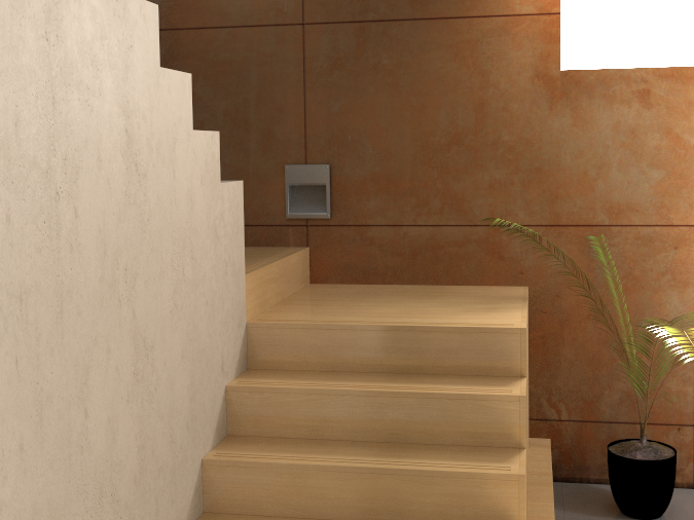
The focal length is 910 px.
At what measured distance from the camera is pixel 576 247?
4.19 metres

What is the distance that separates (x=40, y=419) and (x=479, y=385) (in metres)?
1.62

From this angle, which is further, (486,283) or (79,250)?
(486,283)

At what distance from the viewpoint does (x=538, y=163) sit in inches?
165

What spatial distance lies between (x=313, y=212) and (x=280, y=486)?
1.70m

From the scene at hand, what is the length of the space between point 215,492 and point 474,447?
0.87 meters

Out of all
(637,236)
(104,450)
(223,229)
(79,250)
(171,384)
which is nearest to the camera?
(79,250)

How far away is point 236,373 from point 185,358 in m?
0.52

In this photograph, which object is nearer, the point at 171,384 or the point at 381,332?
the point at 171,384

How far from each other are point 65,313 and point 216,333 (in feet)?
3.43

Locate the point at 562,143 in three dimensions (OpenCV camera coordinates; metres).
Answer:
(0.99, -0.54, 4.15)

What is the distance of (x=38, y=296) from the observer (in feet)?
6.70

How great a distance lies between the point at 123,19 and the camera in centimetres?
242

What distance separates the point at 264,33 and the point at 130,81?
78.9 inches

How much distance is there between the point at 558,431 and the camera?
14.1 ft

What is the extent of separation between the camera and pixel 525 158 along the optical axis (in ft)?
13.7

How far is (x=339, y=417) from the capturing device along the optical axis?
3206 millimetres

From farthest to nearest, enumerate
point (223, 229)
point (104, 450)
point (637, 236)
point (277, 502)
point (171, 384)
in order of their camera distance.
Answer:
point (637, 236), point (223, 229), point (277, 502), point (171, 384), point (104, 450)

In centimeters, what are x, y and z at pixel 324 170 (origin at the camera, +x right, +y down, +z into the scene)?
(-11, -43, 437)

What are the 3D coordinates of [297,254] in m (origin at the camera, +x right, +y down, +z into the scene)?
(-0.23, -0.03, 4.24)

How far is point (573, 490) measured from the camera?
4.23 metres

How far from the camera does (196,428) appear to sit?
3009mm

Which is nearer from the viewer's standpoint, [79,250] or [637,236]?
[79,250]
